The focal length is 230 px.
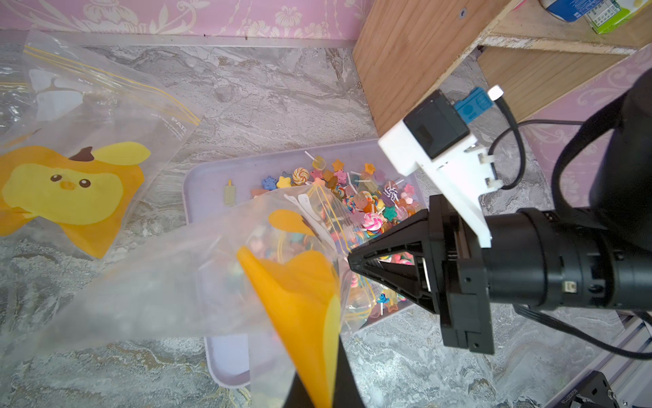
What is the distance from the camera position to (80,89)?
24.7 centimetres

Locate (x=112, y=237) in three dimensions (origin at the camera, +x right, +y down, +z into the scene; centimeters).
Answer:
(-22.6, 3.7, 24.5)

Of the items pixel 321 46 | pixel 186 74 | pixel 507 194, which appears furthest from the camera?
pixel 507 194

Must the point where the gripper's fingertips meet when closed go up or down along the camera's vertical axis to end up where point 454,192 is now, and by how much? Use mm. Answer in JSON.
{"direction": "up", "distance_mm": 55}

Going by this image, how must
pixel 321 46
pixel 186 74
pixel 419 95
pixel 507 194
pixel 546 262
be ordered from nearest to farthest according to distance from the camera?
1. pixel 546 262
2. pixel 419 95
3. pixel 186 74
4. pixel 321 46
5. pixel 507 194

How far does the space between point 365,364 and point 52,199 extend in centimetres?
38.4

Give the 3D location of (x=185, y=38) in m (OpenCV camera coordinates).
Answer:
(-0.237, -0.261, 0.394)

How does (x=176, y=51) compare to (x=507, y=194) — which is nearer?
(x=176, y=51)

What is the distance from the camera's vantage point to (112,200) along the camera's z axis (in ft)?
0.771

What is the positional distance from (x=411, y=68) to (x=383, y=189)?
0.181 m

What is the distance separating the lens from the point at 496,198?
48.9 cm

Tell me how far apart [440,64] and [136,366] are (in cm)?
49.7

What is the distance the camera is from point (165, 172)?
1.044 feet

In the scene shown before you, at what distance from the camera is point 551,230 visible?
0.445 feet

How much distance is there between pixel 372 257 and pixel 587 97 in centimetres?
70.5

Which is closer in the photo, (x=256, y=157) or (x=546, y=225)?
(x=546, y=225)

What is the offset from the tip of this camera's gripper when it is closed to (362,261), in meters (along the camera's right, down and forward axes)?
(0.035, 0.001, 0.109)

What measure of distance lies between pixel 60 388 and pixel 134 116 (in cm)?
27.6

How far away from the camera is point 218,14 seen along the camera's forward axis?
1.294ft

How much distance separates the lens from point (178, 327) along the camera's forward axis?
0.267 meters

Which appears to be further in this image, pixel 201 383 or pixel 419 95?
pixel 419 95

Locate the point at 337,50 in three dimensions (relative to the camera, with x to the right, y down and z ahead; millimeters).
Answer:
(30, -297, 482)

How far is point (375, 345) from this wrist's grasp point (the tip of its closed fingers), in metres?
0.289

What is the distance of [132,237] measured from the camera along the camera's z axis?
0.936ft

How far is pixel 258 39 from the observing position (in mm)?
443

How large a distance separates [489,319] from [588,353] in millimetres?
560

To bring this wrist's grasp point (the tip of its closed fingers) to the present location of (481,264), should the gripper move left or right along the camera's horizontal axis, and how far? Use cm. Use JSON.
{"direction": "right", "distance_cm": 8.5}
